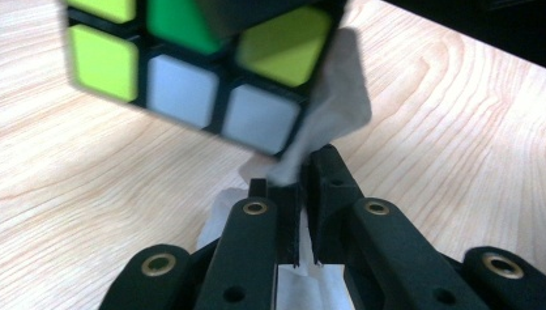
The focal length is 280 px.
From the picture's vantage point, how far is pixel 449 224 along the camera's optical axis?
0.155 m

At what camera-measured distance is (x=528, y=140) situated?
207 millimetres

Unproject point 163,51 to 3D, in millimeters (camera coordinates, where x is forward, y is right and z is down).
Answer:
(84, -32, -31)

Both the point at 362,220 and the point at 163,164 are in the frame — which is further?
the point at 163,164

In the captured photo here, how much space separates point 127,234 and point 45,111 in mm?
108

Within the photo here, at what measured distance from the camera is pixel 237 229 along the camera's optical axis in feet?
0.208

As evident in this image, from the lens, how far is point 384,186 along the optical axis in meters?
0.168

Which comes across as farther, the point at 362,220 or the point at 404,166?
the point at 404,166

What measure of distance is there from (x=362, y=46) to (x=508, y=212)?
181 millimetres

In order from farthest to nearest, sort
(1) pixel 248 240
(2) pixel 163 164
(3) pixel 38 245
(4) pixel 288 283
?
(2) pixel 163 164, (3) pixel 38 245, (4) pixel 288 283, (1) pixel 248 240

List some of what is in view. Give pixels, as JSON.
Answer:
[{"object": "white wet wipe", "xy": [336, 102]}]

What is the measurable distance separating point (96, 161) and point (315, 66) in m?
0.138

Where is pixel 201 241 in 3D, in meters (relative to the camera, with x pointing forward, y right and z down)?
(0.133, -0.033, 0.040)

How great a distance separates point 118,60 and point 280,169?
6.0 centimetres

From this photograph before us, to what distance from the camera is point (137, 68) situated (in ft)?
0.288

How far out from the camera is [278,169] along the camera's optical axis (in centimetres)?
8.7

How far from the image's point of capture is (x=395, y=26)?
305 mm

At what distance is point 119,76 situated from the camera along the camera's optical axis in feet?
0.296
